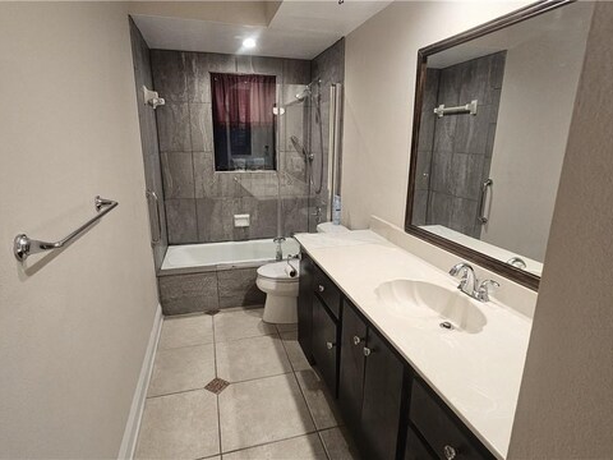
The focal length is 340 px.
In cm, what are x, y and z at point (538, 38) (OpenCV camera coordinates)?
(80, -66, 119)

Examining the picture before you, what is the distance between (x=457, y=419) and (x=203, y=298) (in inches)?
93.6

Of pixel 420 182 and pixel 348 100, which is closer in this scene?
pixel 420 182

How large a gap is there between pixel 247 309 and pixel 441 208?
6.17 feet

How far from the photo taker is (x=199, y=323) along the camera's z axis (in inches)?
107

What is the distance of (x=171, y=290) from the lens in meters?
2.77

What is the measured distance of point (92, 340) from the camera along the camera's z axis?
1201mm

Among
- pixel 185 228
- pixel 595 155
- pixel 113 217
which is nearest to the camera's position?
pixel 595 155

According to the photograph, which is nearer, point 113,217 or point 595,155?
point 595,155

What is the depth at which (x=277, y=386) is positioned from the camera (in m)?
2.02

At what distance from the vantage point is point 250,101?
11.0 feet

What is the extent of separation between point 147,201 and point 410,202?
1815 mm

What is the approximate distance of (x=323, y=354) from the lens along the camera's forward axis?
74.6 inches

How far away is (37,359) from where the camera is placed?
84 centimetres

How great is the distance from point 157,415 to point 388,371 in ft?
4.35

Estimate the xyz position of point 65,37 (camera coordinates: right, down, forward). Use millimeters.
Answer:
(-791, -631, 1117)

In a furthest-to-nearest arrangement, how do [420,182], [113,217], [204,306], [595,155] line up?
[204,306], [420,182], [113,217], [595,155]

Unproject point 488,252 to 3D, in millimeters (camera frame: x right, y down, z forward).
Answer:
(763, 94, 1442)

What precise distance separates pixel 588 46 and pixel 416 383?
2.97ft

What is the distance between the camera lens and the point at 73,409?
1.02 meters

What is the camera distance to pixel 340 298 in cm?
158

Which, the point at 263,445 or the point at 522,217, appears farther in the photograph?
the point at 263,445

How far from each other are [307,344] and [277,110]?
2169 mm
